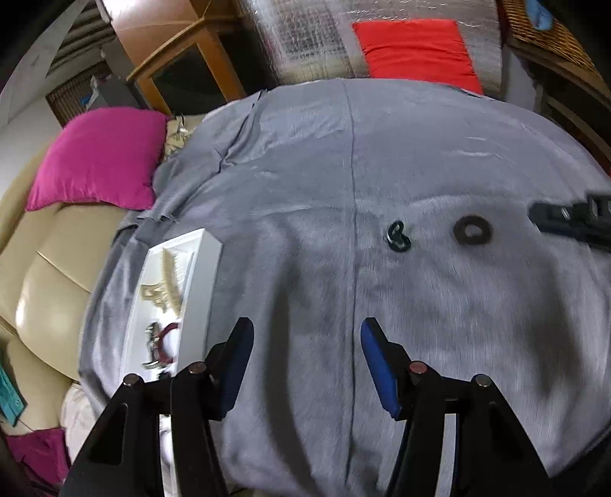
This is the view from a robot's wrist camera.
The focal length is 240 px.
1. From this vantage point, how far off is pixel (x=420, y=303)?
0.200 m
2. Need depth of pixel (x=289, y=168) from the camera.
0.395 m
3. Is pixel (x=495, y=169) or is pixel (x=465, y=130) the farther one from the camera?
pixel (x=465, y=130)
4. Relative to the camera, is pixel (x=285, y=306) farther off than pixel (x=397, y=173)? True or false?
false
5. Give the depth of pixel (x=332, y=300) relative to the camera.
0.227 m
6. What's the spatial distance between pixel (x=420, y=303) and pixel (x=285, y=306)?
0.135 m
